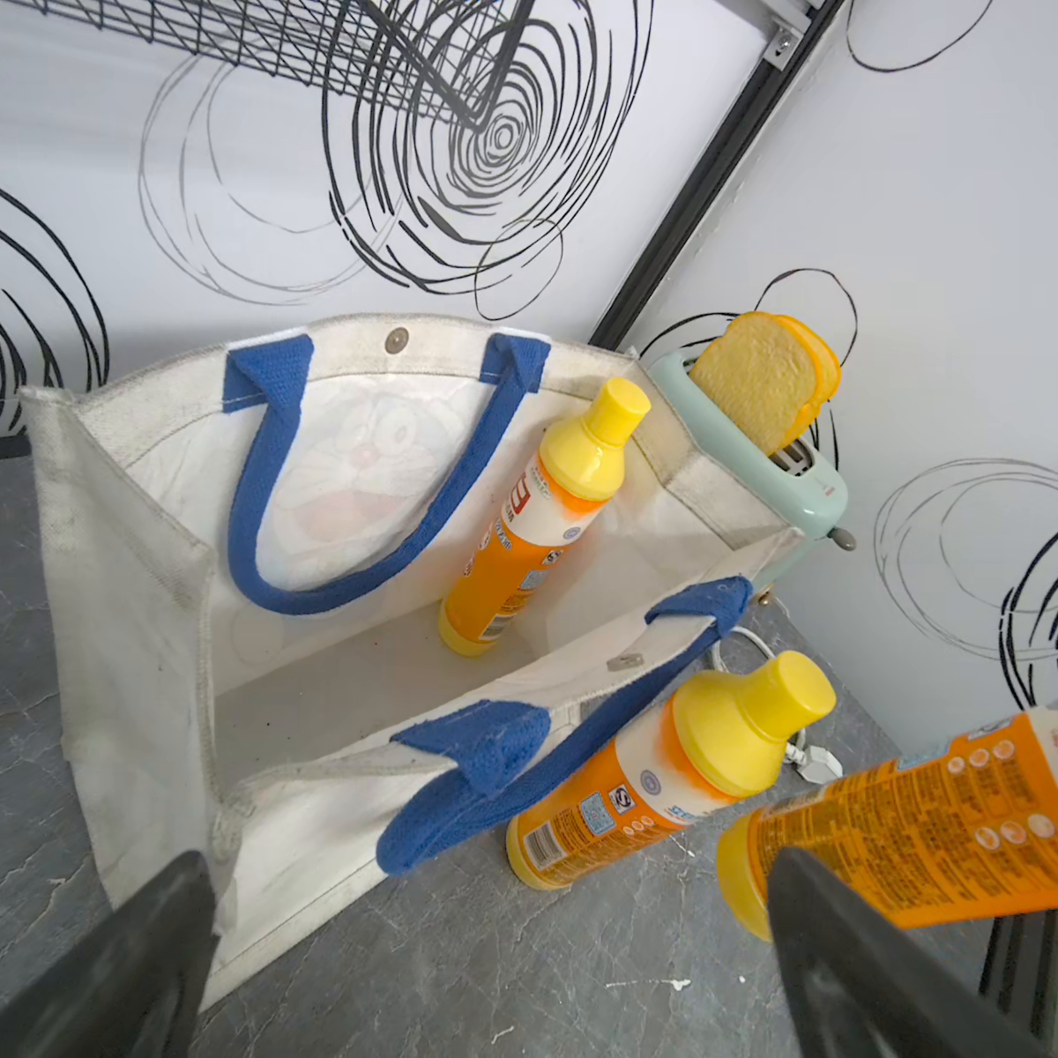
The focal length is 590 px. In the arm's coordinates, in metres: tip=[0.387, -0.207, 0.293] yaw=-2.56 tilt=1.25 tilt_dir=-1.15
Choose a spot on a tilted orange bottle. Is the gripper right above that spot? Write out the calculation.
Tilted orange bottle: at (1004, 816)
Going straight down, the gripper lands at: (238, 1038)
Offset right in the picture ≈ 0.191 m
Offset up in the picture ≈ 0.040 m
Picture right, in the arm's axes = (cos(yaw), sin(yaw)) = (cos(-2.56), sin(-2.56)) = (-0.836, -0.549)
Picture up, in the arm's axes = (-sin(yaw), cos(yaw)) = (0.549, -0.836)
Move = offset right · picture right + offset up · picture up = 0.191 · (-0.836, -0.549) + 0.040 · (0.549, -0.836) = (-0.138, -0.138) m
Goal = tip + move = (0.387, -0.207) + (-0.138, -0.138) = (0.249, -0.345) m
Length of the move = √((-0.138)² + (-0.138)²) = 0.195 m
Lined up (within 0.02 m)? 0.195 ≥ 0.02, so no
